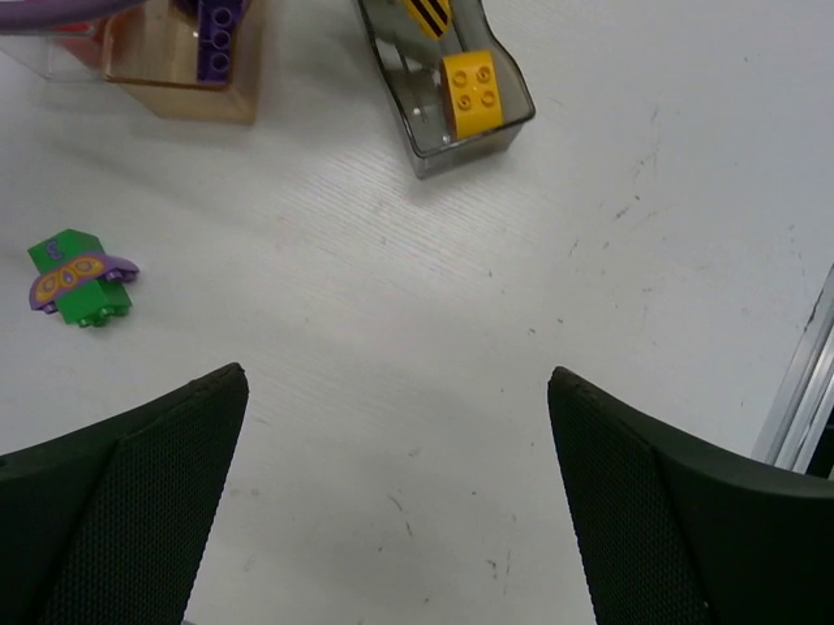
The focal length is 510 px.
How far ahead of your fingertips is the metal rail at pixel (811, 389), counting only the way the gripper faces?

It's 12.6 cm.

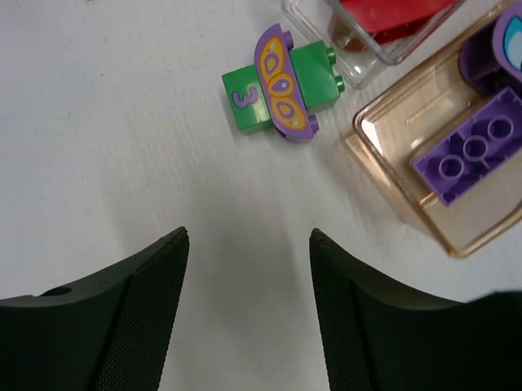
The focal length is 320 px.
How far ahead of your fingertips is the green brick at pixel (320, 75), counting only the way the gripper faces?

It's 7.7 cm.

